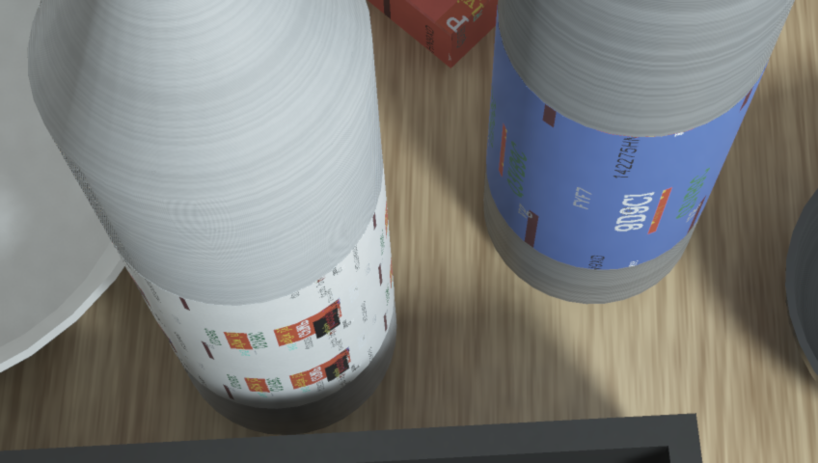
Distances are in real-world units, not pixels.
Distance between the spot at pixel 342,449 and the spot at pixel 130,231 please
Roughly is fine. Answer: 0.14 m
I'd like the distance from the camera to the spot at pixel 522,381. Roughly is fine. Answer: 0.57 m
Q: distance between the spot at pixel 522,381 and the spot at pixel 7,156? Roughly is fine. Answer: 0.24 m
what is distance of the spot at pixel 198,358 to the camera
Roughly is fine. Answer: 0.48 m
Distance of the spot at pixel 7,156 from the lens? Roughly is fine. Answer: 0.61 m
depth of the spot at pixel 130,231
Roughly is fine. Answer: 0.38 m
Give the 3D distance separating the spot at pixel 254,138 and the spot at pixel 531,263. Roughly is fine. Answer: 0.24 m
